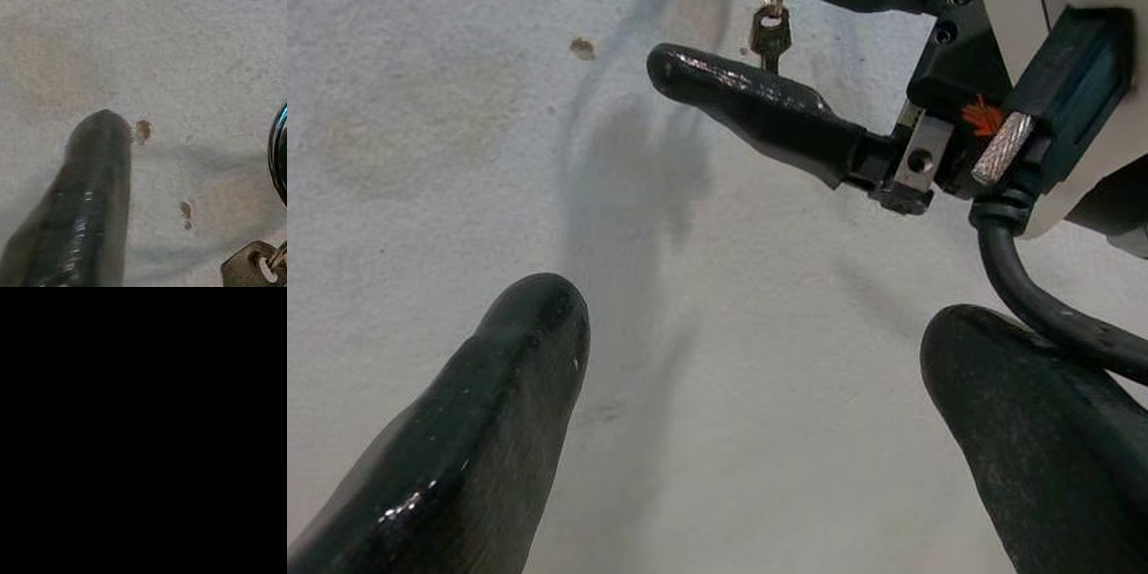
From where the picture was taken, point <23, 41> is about 201 mm away.
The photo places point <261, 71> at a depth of 144 mm.
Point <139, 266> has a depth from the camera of 149 mm.
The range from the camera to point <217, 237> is 138 mm.
